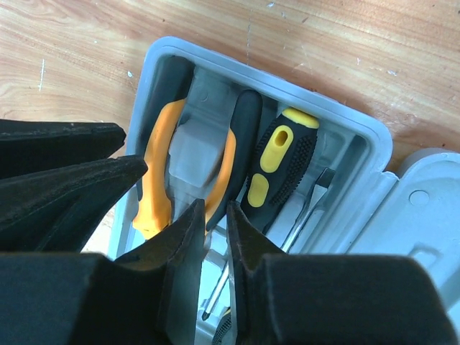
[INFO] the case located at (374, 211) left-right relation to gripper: Right
